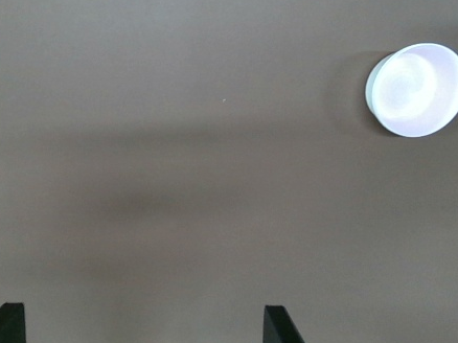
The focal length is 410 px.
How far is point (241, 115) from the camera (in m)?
0.569
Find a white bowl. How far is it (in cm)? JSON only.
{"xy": [417, 85], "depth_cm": 55.6}
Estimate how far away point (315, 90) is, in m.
0.560
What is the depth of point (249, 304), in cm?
65.4
